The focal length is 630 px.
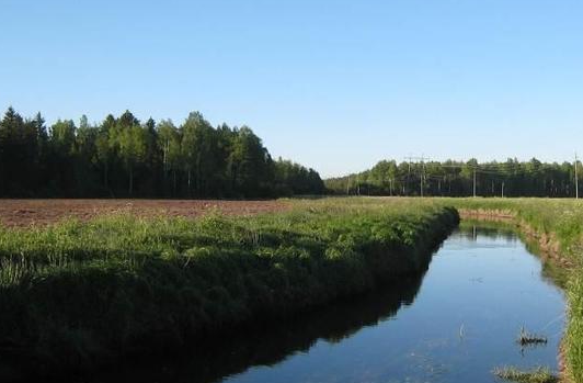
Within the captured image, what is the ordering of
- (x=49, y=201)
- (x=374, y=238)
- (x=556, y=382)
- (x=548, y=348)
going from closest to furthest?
(x=556, y=382)
(x=548, y=348)
(x=374, y=238)
(x=49, y=201)

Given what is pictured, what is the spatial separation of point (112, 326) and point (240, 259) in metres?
5.75

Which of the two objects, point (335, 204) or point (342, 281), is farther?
point (335, 204)

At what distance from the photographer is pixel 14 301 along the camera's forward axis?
1321cm

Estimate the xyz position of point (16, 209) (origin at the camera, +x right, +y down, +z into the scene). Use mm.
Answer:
(-16880, 1166, 41675)

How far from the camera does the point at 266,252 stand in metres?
20.9

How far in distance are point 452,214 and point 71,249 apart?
55.2m

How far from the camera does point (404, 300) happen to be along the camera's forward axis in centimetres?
2299

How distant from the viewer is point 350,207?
42712 millimetres

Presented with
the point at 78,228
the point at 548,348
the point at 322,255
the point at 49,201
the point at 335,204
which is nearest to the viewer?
the point at 548,348

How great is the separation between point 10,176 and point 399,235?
213 feet

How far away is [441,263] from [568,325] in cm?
2172

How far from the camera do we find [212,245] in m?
20.0

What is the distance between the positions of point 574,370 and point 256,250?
40.2 ft

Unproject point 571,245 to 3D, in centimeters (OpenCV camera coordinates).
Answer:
(1158, 222, 2508)

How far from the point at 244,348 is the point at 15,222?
15.9 metres

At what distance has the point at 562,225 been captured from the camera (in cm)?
3476

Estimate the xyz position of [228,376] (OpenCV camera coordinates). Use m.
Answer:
(-1.30, 3.92, 13.47)

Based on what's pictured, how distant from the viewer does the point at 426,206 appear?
57.5m

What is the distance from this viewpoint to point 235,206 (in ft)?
173

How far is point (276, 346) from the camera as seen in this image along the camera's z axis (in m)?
16.2

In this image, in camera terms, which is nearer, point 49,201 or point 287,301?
point 287,301
